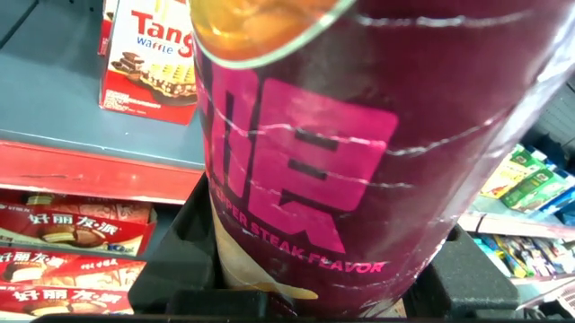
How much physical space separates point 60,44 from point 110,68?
122 mm

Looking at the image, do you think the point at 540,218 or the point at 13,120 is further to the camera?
the point at 540,218

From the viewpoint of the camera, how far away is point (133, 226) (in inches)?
20.27

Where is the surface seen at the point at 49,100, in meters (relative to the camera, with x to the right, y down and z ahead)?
(-0.216, -0.056, 0.268)

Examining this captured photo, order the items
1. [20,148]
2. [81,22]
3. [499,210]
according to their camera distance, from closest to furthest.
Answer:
[20,148] < [81,22] < [499,210]

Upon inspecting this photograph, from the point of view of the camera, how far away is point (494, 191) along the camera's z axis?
698 mm

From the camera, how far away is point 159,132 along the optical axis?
308 mm

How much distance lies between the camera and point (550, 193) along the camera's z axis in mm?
717

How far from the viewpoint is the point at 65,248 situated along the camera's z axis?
0.53m

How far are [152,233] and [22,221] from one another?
19.5 cm

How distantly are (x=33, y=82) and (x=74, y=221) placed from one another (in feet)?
0.98

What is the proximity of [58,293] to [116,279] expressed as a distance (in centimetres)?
7.0

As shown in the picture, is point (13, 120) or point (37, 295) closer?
point (13, 120)

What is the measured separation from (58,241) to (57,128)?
0.37m

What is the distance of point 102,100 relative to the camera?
286 mm

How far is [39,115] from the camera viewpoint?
251 millimetres

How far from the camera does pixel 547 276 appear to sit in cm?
132.3

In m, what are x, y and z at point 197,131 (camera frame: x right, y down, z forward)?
(-0.103, -0.034, 0.342)

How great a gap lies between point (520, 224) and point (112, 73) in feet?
2.84

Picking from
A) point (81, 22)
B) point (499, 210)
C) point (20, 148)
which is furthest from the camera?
point (499, 210)

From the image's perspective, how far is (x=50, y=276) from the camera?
0.41 m

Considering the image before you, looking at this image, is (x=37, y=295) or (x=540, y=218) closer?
(x=37, y=295)

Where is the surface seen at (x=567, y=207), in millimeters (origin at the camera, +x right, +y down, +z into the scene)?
(836, 140, 868)
